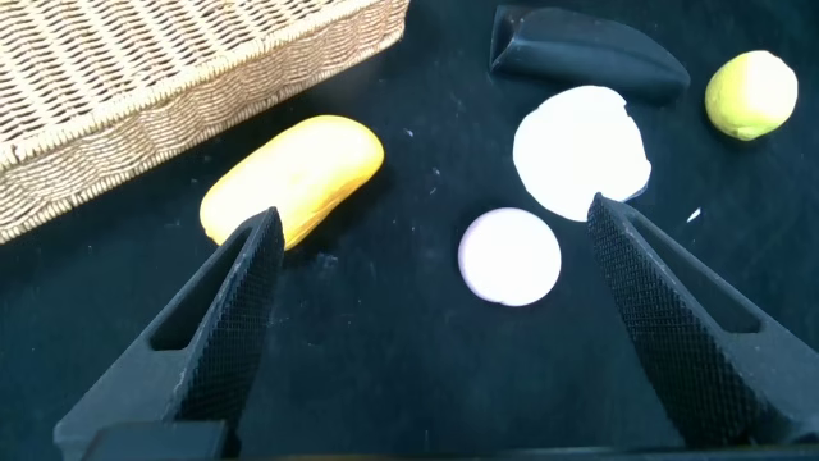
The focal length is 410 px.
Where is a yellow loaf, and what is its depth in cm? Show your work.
Position in the image: (305, 170)
Opposite edges: (258, 149), (322, 219)
Size in the image = sqrt((322 - 258)^2 + (219 - 149)^2) = 95 px
Actual size ≈ 5.6 cm
Depth = focal length * actual size / size in the image = 410 * 5.6 / 95 = 24.2 cm
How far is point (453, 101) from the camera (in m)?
0.337
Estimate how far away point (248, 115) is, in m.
0.292
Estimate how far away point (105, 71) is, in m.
0.223
